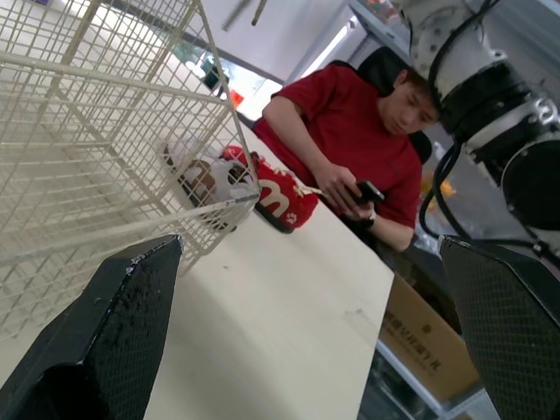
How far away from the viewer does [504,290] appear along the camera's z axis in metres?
0.074

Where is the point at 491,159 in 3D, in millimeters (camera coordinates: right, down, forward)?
(162, -38, 295)

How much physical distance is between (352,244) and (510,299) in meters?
0.636

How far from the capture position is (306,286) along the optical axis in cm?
47.1

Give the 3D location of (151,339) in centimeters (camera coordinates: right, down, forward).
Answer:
(-2.6, 2.7, 7.9)

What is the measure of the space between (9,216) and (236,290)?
196mm

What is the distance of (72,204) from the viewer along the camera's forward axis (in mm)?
302

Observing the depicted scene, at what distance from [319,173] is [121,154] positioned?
69.9 centimetres

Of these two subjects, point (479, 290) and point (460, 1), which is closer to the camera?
point (479, 290)

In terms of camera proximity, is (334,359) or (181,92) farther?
(334,359)

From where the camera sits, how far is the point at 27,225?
25.4 cm

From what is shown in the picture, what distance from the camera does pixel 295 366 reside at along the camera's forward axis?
0.345 m

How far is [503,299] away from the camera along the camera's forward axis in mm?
74

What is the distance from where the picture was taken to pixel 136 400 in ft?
0.232

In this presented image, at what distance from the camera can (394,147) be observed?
121.4 centimetres

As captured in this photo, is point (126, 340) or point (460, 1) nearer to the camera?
point (126, 340)

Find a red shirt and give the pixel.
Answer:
[353, 140]

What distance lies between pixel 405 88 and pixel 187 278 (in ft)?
3.265
